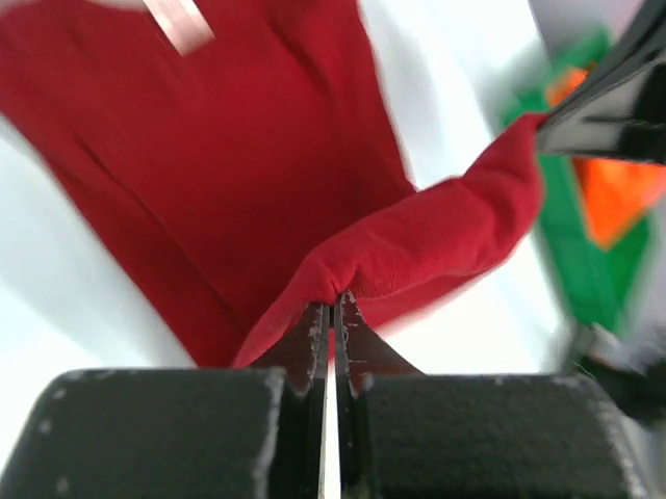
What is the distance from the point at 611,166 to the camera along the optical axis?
50.0cm

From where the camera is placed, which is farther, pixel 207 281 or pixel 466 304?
pixel 466 304

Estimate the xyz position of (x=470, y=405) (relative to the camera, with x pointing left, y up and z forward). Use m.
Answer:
(-0.011, -0.013, 0.032)

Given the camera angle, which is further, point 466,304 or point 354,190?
point 466,304

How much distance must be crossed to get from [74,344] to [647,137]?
357mm

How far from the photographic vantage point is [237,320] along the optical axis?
26.8cm

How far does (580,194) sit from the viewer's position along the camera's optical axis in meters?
0.48

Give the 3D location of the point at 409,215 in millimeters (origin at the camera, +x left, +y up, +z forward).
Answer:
(-31, 13, 174)

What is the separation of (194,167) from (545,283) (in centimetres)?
48.0

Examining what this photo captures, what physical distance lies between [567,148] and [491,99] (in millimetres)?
231

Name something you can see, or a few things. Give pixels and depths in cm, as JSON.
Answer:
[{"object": "cloth", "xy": [311, 177], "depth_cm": 30.7}]

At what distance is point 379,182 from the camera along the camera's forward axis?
34.3cm

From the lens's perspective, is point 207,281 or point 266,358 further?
point 207,281

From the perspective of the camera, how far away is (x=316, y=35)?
299 millimetres

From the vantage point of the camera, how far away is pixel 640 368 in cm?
54.8

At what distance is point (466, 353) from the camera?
427 millimetres

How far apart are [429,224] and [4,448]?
0.23 metres

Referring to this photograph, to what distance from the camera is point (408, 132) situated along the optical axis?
38.1 cm
